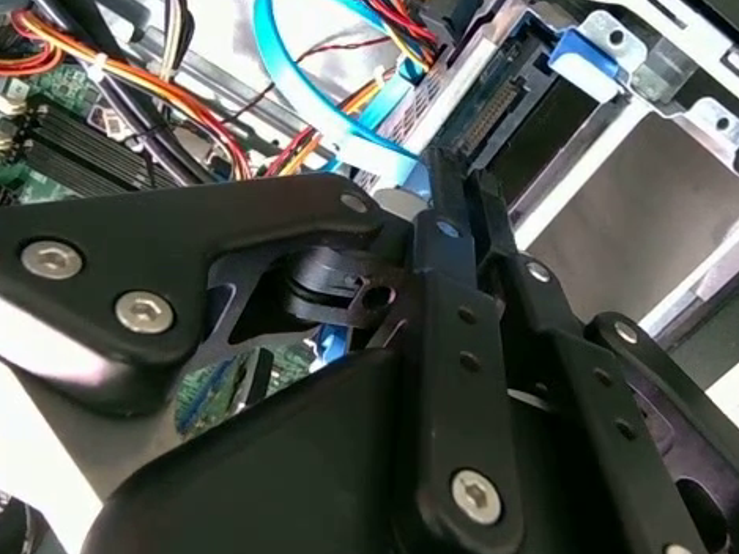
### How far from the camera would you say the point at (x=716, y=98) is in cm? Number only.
14.2

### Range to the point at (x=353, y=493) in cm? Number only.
6.8

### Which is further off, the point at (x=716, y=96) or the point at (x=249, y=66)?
point at (x=249, y=66)

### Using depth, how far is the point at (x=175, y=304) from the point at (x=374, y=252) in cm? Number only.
4.6

